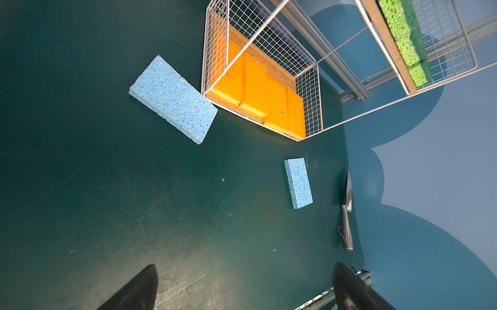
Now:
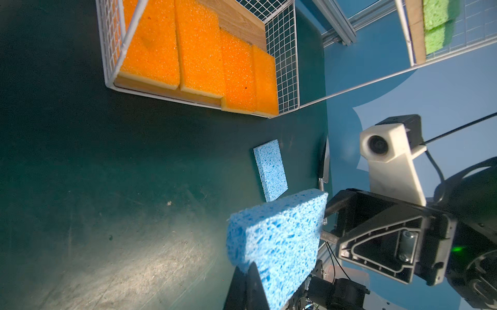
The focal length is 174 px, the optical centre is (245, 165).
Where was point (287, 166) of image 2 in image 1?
[312, 184]
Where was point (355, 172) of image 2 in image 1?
[379, 207]
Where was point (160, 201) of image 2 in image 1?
[218, 175]
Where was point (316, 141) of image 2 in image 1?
[339, 173]
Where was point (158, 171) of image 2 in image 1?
[220, 154]
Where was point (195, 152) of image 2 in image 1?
[243, 150]
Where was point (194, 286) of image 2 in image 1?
[232, 257]
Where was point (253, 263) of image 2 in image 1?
moved
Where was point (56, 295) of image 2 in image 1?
[151, 214]
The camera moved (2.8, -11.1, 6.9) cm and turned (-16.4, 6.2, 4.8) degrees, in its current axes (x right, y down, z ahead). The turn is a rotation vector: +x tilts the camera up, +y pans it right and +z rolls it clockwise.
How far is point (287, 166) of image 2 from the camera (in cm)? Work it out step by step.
Same point in image 1: (312, 184)
Lens distortion: small
With the camera's turn undone = (312, 184) rotated by (16.4, -6.2, -4.8) degrees = (291, 129)
Parallax in y = 129 - 166 = -37 px
Pixels from centre = 129 - 165 = -36 px
Depth = (focal length × move down - pixels from centre × move ahead) / parallax = (174 × (-11.1) - (-36) × 6.9) / (-37) = (-1931.4 - (-248.4)) / (-37) = -1683 / (-37) = 45.5 cm
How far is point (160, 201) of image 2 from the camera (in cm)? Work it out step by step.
Same point in image 1: (218, 175)
Lens distortion: small
With the camera's turn undone = (218, 175) rotated by (16.4, -6.2, -4.8) degrees = (196, 127)
Parallax in y = 127 - 201 = -74 px
Pixels from centre = 127 - 165 = -38 px
Depth = (focal length × move down - pixels from centre × move ahead) / parallax = (174 × (-11.1) - (-38) × 6.9) / (-74) = (-1931.4 - (-262.2)) / (-74) = -1669.2 / (-74) = 22.6 cm
